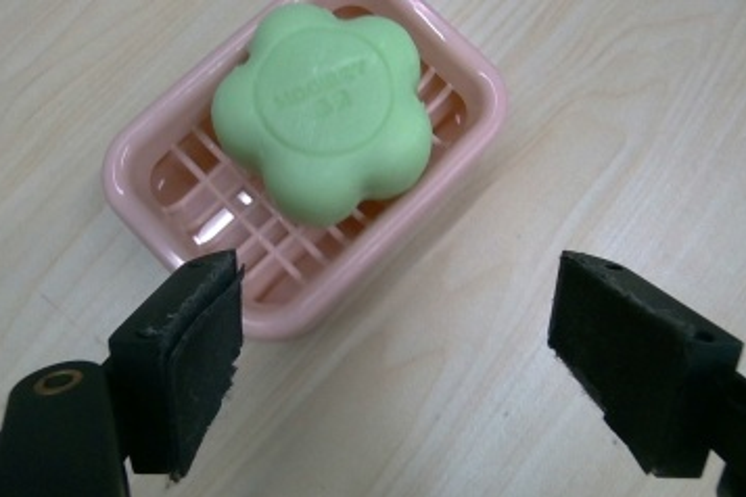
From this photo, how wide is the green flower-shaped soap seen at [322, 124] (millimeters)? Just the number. 63
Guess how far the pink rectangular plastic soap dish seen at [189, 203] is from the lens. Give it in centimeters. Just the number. 15.7
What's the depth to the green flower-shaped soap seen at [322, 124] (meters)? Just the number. 0.124
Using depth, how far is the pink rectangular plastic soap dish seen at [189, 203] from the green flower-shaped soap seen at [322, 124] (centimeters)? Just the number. 6.1
